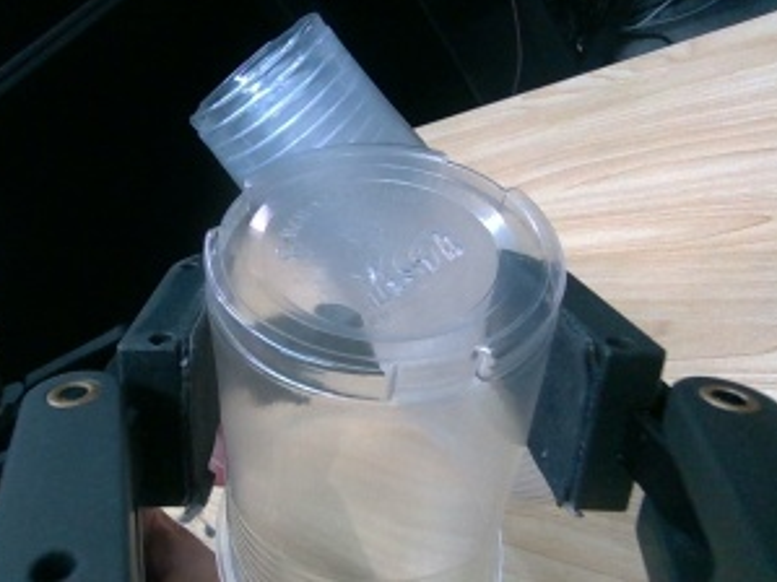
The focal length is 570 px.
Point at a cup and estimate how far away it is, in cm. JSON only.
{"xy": [297, 102], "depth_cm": 15.8}
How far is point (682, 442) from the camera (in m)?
0.066
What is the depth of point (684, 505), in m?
0.066
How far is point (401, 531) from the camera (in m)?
0.082
